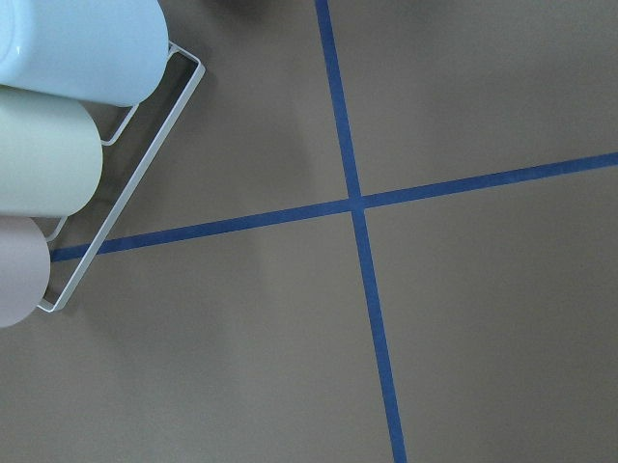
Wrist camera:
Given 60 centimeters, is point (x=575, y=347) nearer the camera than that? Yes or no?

Yes.

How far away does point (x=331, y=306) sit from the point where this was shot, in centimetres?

35.0 centimeters.

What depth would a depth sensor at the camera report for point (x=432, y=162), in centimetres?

34.7 centimeters.

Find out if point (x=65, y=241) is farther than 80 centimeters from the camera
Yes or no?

No.

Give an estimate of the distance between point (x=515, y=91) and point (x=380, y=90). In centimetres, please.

10.3 centimeters.

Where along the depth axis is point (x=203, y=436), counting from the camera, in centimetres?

35.4 centimeters.

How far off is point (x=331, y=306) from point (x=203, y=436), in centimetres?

14.4 centimeters.

